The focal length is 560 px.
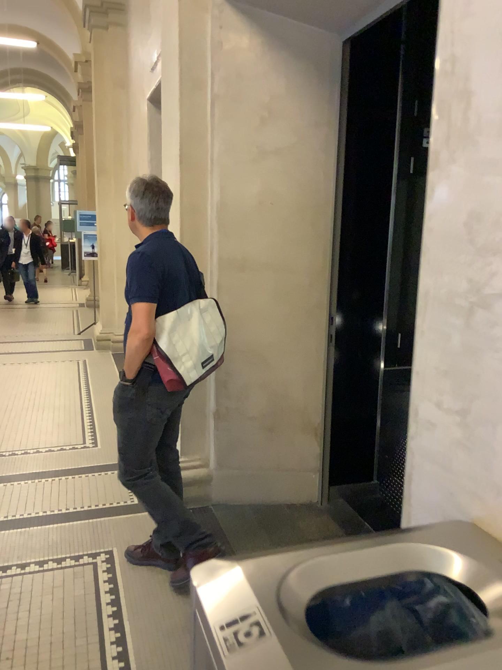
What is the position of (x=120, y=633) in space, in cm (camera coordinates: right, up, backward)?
(-52, -118, -218)

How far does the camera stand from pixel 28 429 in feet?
14.1

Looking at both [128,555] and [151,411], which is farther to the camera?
[128,555]

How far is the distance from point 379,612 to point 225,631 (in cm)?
33

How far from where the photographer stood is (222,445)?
10.5 feet

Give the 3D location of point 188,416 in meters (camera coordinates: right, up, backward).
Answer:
(-0.36, -0.47, -3.16)

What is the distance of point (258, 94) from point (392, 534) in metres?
2.44

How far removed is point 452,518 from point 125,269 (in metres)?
1.58

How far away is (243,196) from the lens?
2945mm

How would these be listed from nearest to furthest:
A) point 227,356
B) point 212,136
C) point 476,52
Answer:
point 476,52, point 212,136, point 227,356

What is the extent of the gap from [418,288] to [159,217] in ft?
4.45

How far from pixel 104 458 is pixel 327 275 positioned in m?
2.01

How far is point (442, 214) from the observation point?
1.17 meters

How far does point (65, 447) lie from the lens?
3.97m

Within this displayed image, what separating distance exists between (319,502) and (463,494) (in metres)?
2.24

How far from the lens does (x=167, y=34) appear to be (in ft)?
9.82

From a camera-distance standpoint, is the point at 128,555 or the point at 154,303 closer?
the point at 154,303

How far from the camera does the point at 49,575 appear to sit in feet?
8.31

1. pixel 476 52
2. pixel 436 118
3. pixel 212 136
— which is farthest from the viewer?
pixel 212 136

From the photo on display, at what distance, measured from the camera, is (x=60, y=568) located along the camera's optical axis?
2590mm

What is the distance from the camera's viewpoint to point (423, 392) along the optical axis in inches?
49.3

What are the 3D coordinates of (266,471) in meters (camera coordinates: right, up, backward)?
(0.09, -0.80, -3.24)

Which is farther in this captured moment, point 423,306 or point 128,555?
point 128,555
